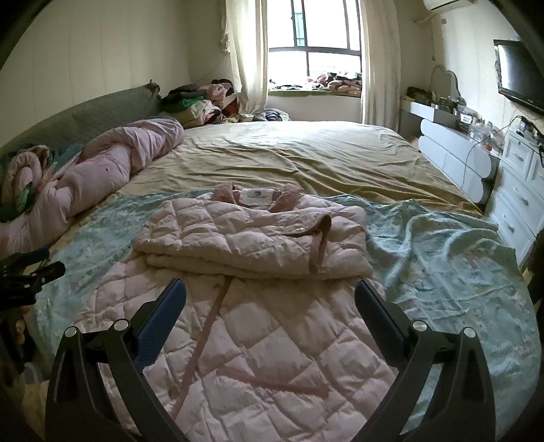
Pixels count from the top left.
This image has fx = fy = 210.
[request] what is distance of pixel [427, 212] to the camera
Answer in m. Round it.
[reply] around 0.46 metres
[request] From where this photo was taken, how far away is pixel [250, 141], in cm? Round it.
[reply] around 110 centimetres
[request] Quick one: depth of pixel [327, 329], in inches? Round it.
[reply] around 10 inches
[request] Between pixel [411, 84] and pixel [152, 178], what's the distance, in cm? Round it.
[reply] around 301 centimetres
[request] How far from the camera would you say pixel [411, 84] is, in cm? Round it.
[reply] around 178 centimetres
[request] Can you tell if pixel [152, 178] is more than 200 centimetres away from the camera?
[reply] no
